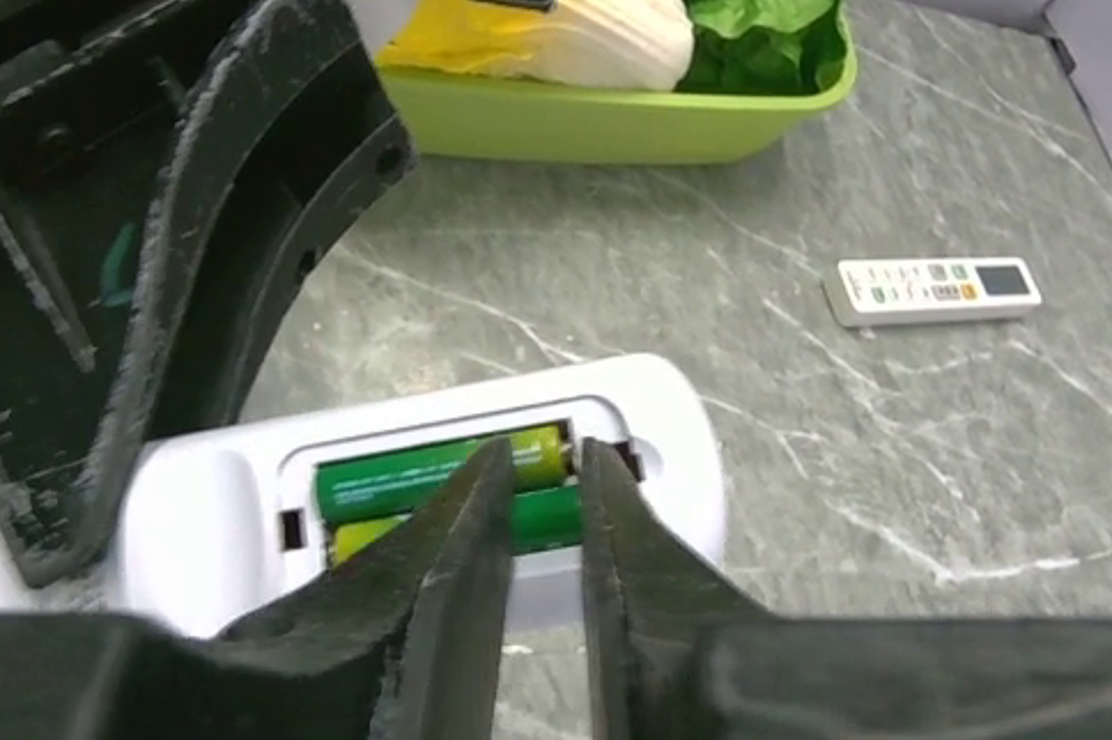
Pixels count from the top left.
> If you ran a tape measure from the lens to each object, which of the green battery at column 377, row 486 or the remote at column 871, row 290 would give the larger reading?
The remote
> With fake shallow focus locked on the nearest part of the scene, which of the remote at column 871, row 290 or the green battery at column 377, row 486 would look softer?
The remote
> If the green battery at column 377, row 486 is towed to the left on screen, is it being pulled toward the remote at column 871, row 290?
No
